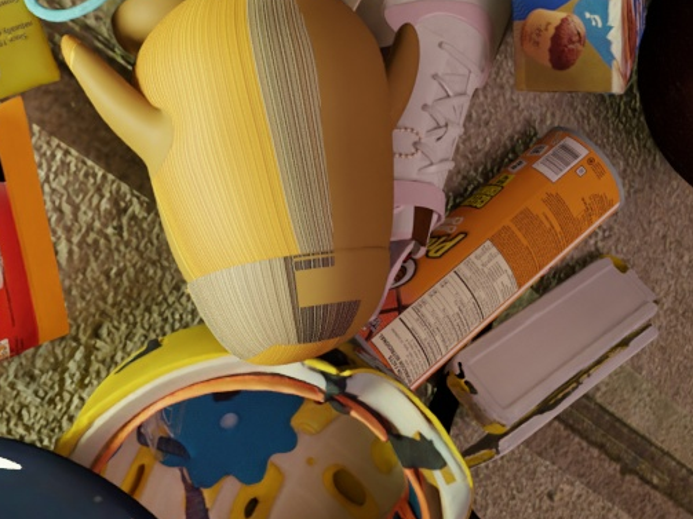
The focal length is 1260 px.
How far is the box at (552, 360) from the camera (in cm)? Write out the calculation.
Opposite edges: (463, 454), (658, 307)
Physical size parallel to the image plane ≈ 17.6 cm
Size in pixels = √((658 − 463)² + (454 − 307)²) = 244 px
Distance from the camera = focal length × physical size / size in pixels = 1260 × 17.6 / 244 = 90.9 cm
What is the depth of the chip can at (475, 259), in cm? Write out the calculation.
Opposite edges: (370, 357), (600, 151)
Physical size parallel to the image plane ≈ 20.9 cm
Size in pixels = √((600 − 370)² + (357 − 151)²) = 309 px
Distance from the camera = focal length × physical size / size in pixels = 1260 × 20.9 / 309 = 85.2 cm
